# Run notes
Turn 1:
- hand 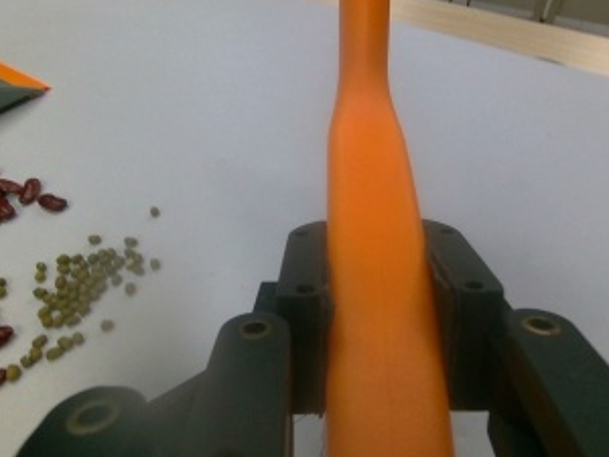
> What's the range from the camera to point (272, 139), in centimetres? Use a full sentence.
Seen from the camera, point (272, 139) lies at a depth of 25.5 centimetres.
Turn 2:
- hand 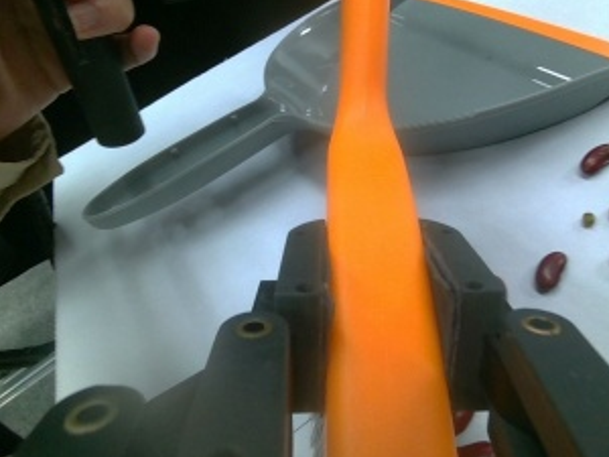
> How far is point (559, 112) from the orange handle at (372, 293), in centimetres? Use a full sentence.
The vector from point (559, 112) to the orange handle at (372, 293) has a length of 14.1 centimetres.
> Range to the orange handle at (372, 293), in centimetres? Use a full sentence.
The depth of the orange handle at (372, 293) is 8.3 centimetres.
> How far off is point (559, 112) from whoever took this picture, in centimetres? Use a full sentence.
The z-distance from the camera to point (559, 112) is 17.4 centimetres.
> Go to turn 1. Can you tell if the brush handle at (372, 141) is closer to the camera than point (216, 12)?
yep
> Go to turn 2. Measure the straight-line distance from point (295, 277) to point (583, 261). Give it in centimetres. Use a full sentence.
Taking depth into account, point (295, 277) and point (583, 261) are 11.1 centimetres apart.
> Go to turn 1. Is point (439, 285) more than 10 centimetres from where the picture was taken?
nope
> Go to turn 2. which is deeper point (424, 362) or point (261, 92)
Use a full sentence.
Of the pair point (424, 362) and point (261, 92), the one farther out is point (261, 92).
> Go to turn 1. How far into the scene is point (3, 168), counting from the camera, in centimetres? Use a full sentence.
The camera is separated from point (3, 168) by 25.1 centimetres.
